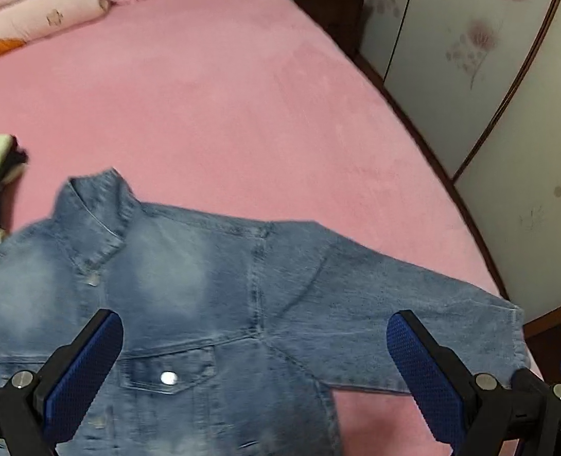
1. Tell me the distance from the camera to the pink bed at (212, 91). (Unit: cm)
It's 63 cm away.
2. I'd like the distance from the camera to the spot at (33, 384). (Unit: cm)
Close to 6 cm.
3. The blue denim jacket at (180, 316) further away than the spot at (298, 170)? Reply YES or NO.
NO
4. For the spot at (374, 34) and the spot at (274, 134), which is farther from the camera?
Probably the spot at (374, 34).
5. Please report the distance between the lens and the spot at (307, 255). (Unit: cm)
That's 41 cm.
6. As seen in the photo, which lies farther from the camera: the spot at (336, 252) or the spot at (247, 151)?
the spot at (247, 151)
